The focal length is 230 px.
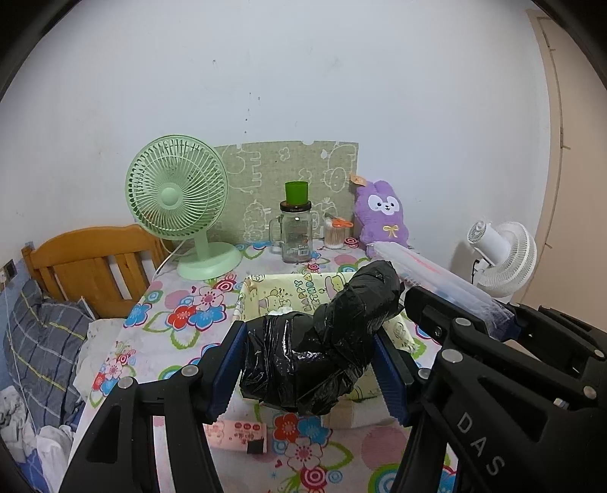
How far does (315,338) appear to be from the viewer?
3.52 inches

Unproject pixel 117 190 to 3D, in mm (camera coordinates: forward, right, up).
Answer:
(518, -581, 231)

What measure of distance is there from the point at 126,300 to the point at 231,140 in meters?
0.689

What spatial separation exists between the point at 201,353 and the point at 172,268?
1.060 feet

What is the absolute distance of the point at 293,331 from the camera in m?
0.093

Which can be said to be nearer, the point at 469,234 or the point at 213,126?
the point at 213,126

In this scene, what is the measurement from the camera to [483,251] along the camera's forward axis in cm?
61.1

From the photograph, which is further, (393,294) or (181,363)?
(181,363)

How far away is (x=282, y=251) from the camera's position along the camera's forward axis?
0.552 m

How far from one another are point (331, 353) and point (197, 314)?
15.01 inches

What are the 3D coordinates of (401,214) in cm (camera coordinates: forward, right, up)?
(58.2, 25.7, 13.5)

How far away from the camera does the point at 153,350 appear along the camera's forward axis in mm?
311

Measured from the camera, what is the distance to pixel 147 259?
2.089 ft

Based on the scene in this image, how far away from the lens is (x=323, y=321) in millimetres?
91

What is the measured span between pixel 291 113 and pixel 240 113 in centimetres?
13.3

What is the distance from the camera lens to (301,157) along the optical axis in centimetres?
57.6

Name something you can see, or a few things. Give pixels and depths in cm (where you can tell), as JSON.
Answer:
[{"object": "glass jar", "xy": [296, 235]}, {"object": "wooden headboard", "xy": [95, 262]}, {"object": "white fan", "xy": [501, 258], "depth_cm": 58.7}, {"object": "small swab pot", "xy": [336, 237], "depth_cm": 61.3}, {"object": "green desk fan", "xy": [178, 193], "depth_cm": 36.0}, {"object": "clear plastic bag", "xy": [436, 277]}]

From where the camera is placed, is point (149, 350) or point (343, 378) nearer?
point (343, 378)
